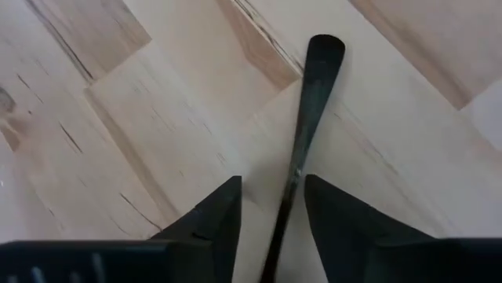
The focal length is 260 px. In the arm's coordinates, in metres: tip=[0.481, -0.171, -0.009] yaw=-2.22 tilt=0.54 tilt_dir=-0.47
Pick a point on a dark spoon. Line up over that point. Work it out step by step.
Dark spoon: pixel (309, 102)
Going straight down, the gripper lands at: (276, 188)
Offset right in the image ≈ 0.014 m
Offset up in the image ≈ 0.032 m
Image right, in the arm's axes = (cos(yaw), sin(yaw)) = (cos(-2.22), sin(-2.22)) = (-0.605, -0.797)
Image up, in the arm's axes = (-sin(yaw), cos(yaw)) = (0.797, -0.605)
Move = offset right × image right + offset up × image up = 0.014 × (-0.605, -0.797) + 0.032 × (0.797, -0.605) = (0.017, -0.031) m
New position = tip + move = (0.481, -0.171) + (0.017, -0.031) = (0.498, -0.202) m
Distance to move = √(0.017² + (-0.031)²) = 0.035 m
Lined up to begin with (within 0.02 m)? 0.035 ≥ 0.02, so no
